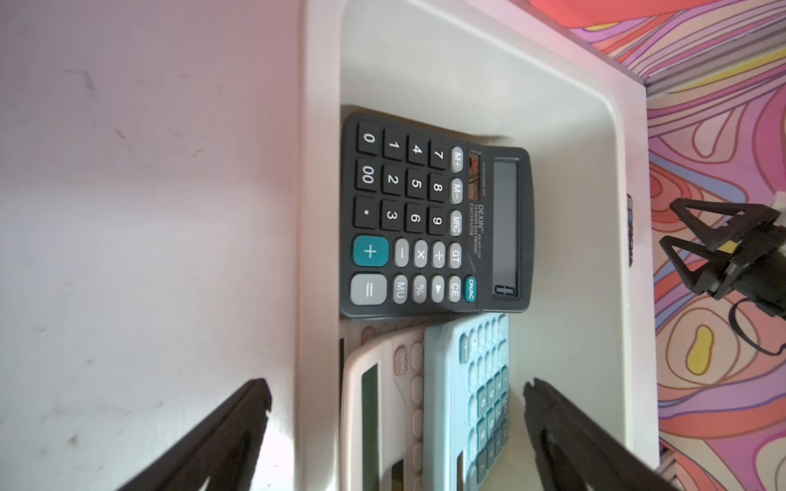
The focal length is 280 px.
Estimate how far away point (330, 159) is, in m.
0.09
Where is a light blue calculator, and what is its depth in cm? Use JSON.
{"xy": [468, 345], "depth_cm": 18.4}
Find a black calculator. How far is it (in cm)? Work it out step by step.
Position in the image: (438, 215)
Edge pixels: (436, 313), (437, 130)
Apparent size = √((437 - 436)² + (313 - 130)²) = 183 px
Physical size ≈ 11.6 cm
Depth = focal length · physical size / apparent size = 280 · 11.6 / 183 = 17.7 cm
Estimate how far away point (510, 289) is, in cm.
20.6
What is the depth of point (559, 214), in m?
0.21
